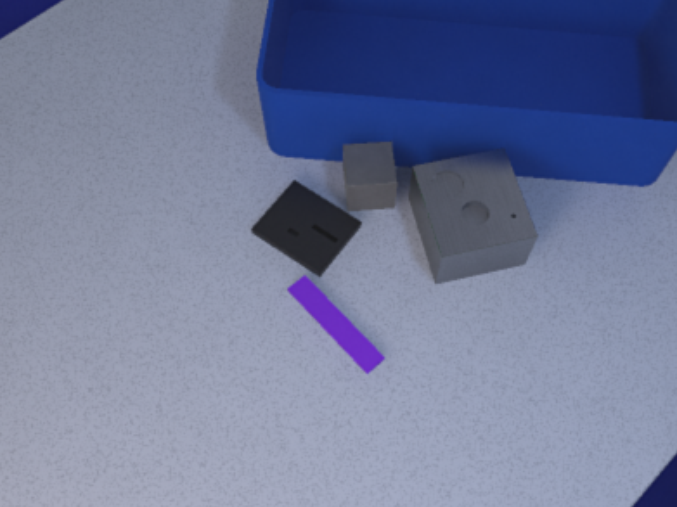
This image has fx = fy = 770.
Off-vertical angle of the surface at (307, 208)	90 degrees
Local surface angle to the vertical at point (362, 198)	0 degrees
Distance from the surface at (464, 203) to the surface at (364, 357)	16.7 cm
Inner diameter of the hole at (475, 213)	2.6 cm
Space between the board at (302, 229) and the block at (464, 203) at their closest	5.3 cm
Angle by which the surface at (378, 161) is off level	0 degrees
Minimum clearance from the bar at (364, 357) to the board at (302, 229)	0.8 cm
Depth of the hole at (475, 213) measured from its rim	0.9 cm
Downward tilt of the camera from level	63 degrees
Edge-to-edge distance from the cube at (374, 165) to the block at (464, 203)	1.5 cm
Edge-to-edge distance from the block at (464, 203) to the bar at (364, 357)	8.7 cm
